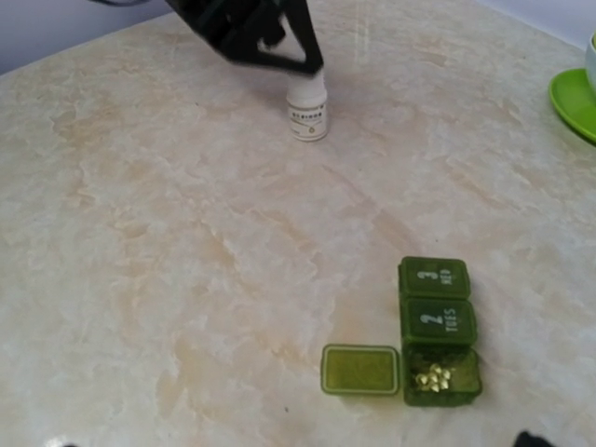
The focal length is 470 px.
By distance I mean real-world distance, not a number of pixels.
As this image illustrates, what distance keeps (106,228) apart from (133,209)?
2.6 cm

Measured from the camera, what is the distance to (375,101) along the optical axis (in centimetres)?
44.7

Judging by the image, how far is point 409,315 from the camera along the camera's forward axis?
0.839 ft

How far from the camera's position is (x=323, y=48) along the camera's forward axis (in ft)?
1.737

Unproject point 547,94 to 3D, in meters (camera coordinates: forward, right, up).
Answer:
(0.451, 0.265, 0.135)

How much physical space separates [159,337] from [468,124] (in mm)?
321

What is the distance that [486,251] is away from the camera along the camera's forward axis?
314mm

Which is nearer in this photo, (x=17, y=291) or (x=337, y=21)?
(x=17, y=291)

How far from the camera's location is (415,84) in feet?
1.530

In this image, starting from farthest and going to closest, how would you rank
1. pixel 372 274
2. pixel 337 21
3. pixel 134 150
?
pixel 337 21 > pixel 134 150 > pixel 372 274

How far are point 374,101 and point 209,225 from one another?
0.211m

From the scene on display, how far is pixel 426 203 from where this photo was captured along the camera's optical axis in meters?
0.349

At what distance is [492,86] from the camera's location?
46.2 cm

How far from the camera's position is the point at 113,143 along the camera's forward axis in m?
0.421

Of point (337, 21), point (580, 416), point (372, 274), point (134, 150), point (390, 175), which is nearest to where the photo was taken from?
point (580, 416)

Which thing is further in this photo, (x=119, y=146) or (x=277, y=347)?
(x=119, y=146)

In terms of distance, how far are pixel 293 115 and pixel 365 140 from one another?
6.6 cm

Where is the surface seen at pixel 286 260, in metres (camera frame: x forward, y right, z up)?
(0.318, -0.005, -0.024)

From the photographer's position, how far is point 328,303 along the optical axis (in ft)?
0.962

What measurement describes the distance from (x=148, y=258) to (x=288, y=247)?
9.8 centimetres

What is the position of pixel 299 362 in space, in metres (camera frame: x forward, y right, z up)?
(0.266, 0.003, -0.079)

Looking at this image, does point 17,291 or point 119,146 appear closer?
point 17,291

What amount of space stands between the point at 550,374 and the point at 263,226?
212mm
